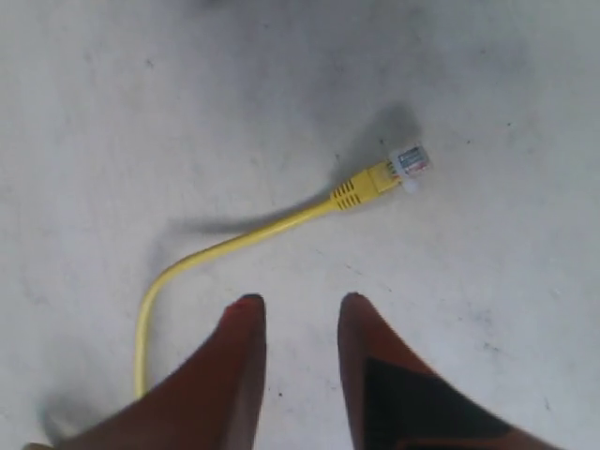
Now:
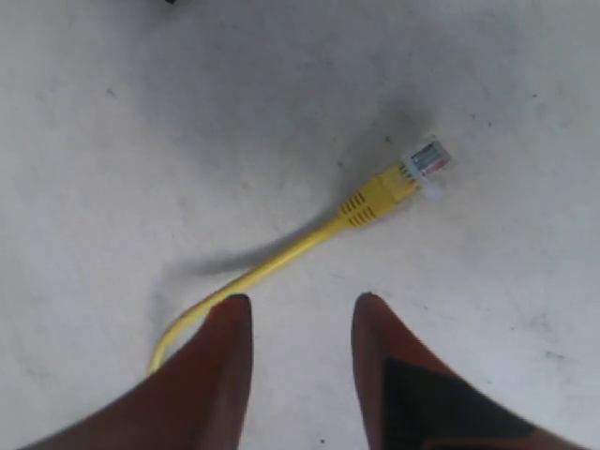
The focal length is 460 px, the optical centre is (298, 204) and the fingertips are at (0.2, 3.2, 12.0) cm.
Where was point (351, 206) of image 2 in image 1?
[342, 192]
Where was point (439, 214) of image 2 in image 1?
[413, 209]
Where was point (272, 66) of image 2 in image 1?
[292, 64]
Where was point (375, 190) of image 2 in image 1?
[364, 180]
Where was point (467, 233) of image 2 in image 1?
[434, 230]
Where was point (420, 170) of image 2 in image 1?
[404, 168]
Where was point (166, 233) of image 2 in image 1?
[175, 192]
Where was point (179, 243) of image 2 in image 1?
[186, 202]
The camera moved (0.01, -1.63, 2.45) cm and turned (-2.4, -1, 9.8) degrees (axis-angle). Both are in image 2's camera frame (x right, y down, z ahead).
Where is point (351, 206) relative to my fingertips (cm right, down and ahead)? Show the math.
Match in image 1: (342, 192)
Lens distortion: small
Corrected for the turn = (342, 192) rotated by (2.4, 1, -9.8) degrees = (346, 165)
Parallax in y = 165 - 206 = -41 px
Pixels from centre = 165 - 204 = -39 px
Depth = (focal length × move down - pixels from centre × move ahead) / parallax = (460 × (-1.63) - (-39) × 2.45) / (-41) = (-749.8 - (-95.55)) / (-41) = -654.25 / (-41) = 16.0 cm
Right of the camera = (x - centre x) × depth / focal length = (351 - 298) × 16.0 / 460 = 1.8 cm
Down from the camera = (y - centre y) × depth / focal length = (206 - 204) × 16.0 / 460 = 0.1 cm
From the fingertips = (right, down, depth) - fingertips = (1.8, 0.1, 16.0) - (0.2, 3.2, 12.0) = (1.6, -3.1, 4.0) cm
Is that point where the fingertips would close? no
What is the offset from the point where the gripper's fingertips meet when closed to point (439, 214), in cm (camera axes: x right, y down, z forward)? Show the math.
Match in image 1: (413, 209)
Lens distortion: small
Corrected for the turn = (413, 209) rotated by (2.4, 1, -9.8) degrees = (419, 169)
Parallax in y = 169 - 214 = -45 px
Pixels from centre = 169 - 204 = -35 px
Depth = (focal length × move down - pixels from centre × move ahead) / parallax = (460 × (-1.63) - (-35) × 2.45) / (-45) = (-749.8 - (-85.75)) / (-45) = -664.05 / (-45) = 14.8 cm
Right of the camera = (x - centre x) × depth / focal length = (439 - 298) × 14.8 / 460 = 4.5 cm
Down from the camera = (y - centre y) × depth / focal length = (214 - 204) × 14.8 / 460 = 0.3 cm
From the fingertips = (right, down, depth) - fingertips = (4.5, 0.3, 14.8) - (0.2, 3.2, 12.0) = (4.3, -2.9, 2.8) cm
Is that point where the fingertips would close? no
